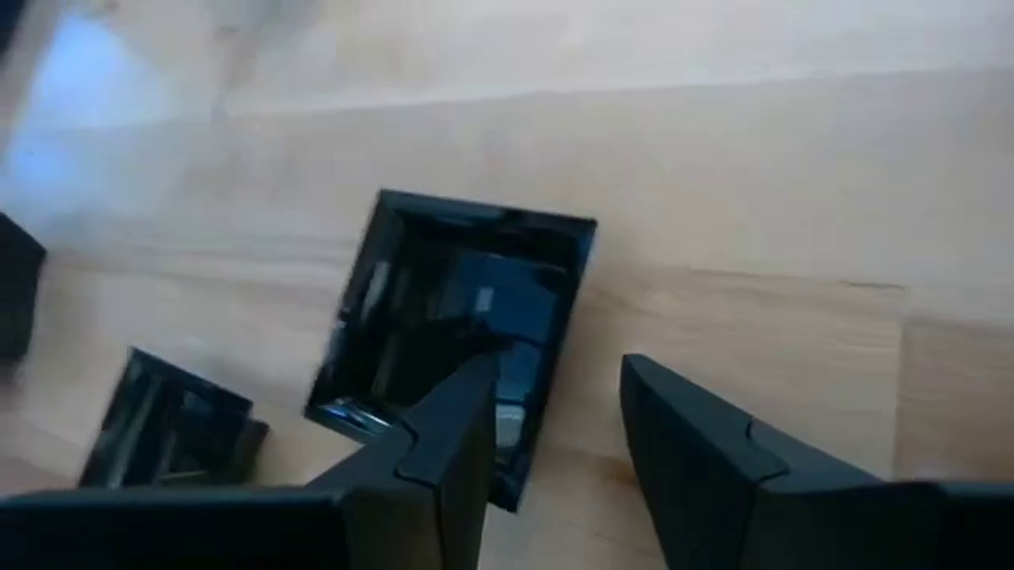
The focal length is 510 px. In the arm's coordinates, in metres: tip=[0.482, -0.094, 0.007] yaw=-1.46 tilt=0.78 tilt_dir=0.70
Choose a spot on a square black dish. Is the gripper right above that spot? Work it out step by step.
Square black dish: pixel (457, 342)
Spot straight below the gripper: (587, 377)
Gap right in the image ≈ -0.031 m
Gap up in the image ≈ 0.009 m
Image right, in the arm's axes = (cos(yaw), sin(yaw)) = (cos(-1.46), sin(-1.46)) = (0.111, -0.994)
Image up, in the arm's axes = (-sin(yaw), cos(yaw)) = (0.994, 0.111)
Move = gap right × image right + gap up × image up = -0.031 × (0.111, -0.994) + 0.009 × (0.994, 0.111) = (0.006, 0.032) m
Target = tip + move = (0.482, -0.094) + (0.006, 0.032) = (0.488, -0.062) m
Length of the move = √(0.006² + 0.032²) = 0.033 m
Lined up (within 0.02 m)? 0.033 ≥ 0.02, so no
